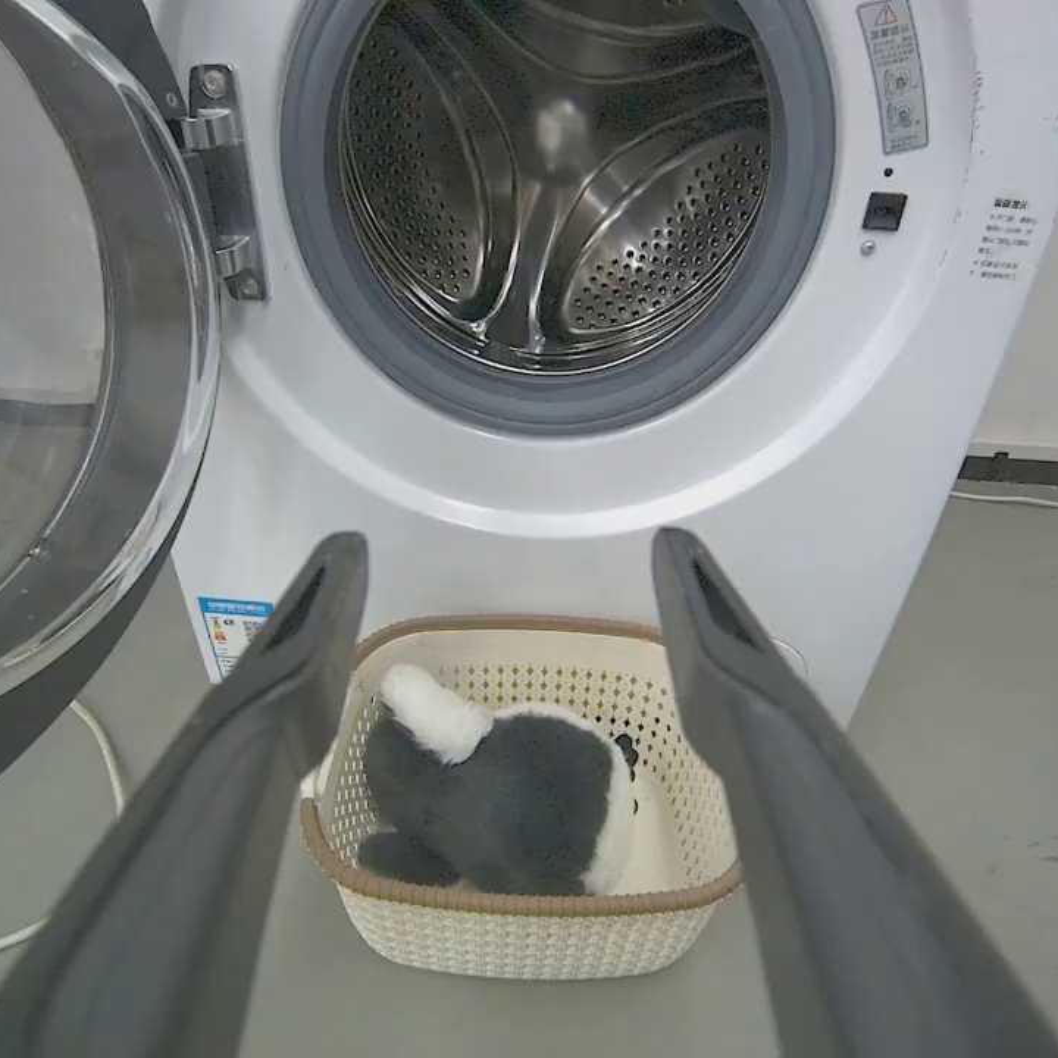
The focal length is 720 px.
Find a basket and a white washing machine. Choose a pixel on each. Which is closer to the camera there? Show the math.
Basket: at (504, 659), depth: about 61.1 cm
White washing machine: at (647, 240), depth: about 80.6 cm
Compare the depths: 61.1 < 80.6
Closer to the camera: basket
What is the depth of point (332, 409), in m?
0.536
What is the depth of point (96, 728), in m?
0.679
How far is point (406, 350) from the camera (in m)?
0.512
